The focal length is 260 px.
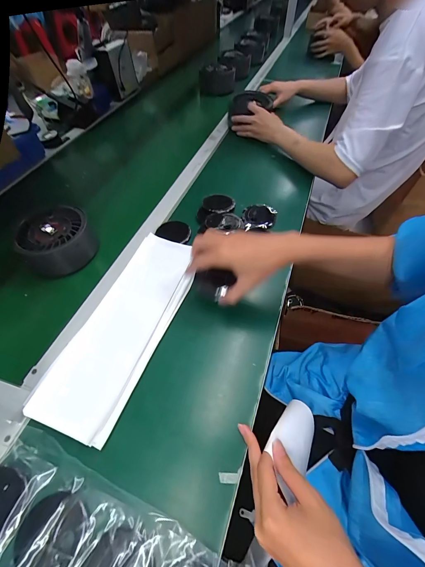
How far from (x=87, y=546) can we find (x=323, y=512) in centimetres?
26.1

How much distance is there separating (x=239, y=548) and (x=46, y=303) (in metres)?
0.597

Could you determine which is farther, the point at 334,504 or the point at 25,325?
the point at 25,325

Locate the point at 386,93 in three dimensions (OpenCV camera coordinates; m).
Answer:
(0.368, -0.402, 0.542)

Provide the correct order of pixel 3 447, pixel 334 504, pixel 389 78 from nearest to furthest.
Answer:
pixel 3 447
pixel 334 504
pixel 389 78

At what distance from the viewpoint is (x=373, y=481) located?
295 millimetres

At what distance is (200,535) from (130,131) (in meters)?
1.314

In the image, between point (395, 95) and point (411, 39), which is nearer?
point (411, 39)

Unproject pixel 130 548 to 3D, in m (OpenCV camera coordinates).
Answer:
(-0.090, 0.290, 0.281)

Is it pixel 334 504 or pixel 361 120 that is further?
pixel 361 120

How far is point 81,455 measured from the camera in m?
0.325

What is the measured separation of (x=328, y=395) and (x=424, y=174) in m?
1.299

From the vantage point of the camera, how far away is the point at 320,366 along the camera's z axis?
50.5 centimetres

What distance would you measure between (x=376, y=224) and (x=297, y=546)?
1.521 meters

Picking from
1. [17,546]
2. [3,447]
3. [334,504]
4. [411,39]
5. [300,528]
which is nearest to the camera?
[300,528]

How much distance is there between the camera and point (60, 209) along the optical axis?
0.524m

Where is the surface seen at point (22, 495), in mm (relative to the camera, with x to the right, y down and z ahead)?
(-230, 255, 309)

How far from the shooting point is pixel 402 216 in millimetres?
1361

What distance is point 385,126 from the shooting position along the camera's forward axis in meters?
0.575

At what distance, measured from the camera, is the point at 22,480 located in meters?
0.317

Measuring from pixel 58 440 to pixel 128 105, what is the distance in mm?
1179

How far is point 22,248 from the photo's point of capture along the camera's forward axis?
0.460 m

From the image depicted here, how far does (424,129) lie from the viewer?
2.013ft
